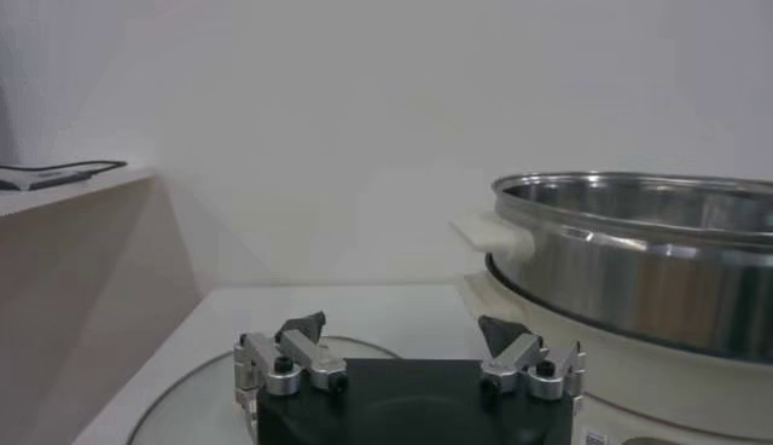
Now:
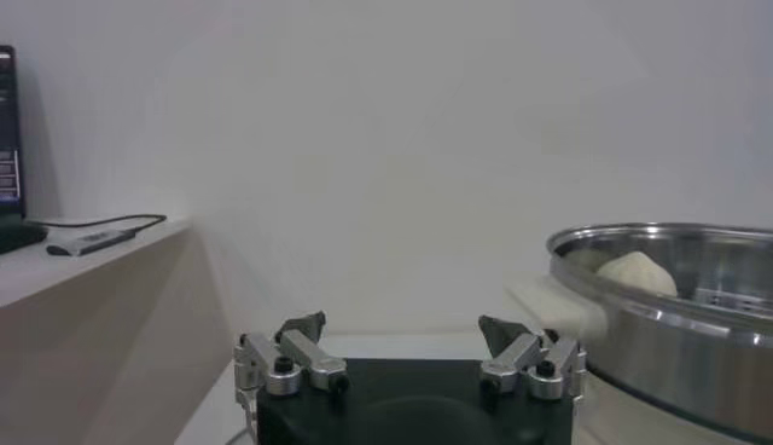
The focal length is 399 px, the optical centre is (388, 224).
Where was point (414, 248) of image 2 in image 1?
[381, 202]
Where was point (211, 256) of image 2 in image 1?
[176, 207]
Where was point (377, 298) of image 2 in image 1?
[343, 251]
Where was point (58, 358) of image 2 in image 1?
[19, 309]
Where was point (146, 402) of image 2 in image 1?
[113, 353]
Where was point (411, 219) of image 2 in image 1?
[378, 172]
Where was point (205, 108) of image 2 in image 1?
[167, 51]
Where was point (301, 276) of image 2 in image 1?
[267, 228]
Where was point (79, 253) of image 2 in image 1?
[28, 188]
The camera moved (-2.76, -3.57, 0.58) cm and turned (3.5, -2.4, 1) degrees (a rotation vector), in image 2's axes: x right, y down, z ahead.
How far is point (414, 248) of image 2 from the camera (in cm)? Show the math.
In image 1: (381, 202)
Lens distortion: small
Corrected for the turn = (381, 202) rotated by (-3.5, 2.4, -1) degrees = (398, 226)
Shift in y = 226 − 248 = -22 px
Pixels from centre = 226 − 224 = 2 px
Depth = (focal length × move down − pixels from centre × move ahead) ÷ shift = (399 × (-3.57) − 2 × 0.58) ÷ (-22) = (-1424.43 − 1.16) ÷ (-22) = -1425.59 ÷ (-22) = 64.8 cm
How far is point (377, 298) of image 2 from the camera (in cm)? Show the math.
In image 1: (343, 251)
Lens distortion: small
Corrected for the turn = (343, 251) rotated by (-3.5, 2.4, -1) degrees = (360, 276)
Shift in y = 276 − 298 = -22 px
Pixels from centre = 276 − 224 = 52 px
Depth = (focal length × move down − pixels from centre × move ahead) ÷ shift = (399 × (-3.57) − 52 × 0.58) ÷ (-22) = (-1424.43 − 30.16) ÷ (-22) = -1454.59 ÷ (-22) = 66.1 cm
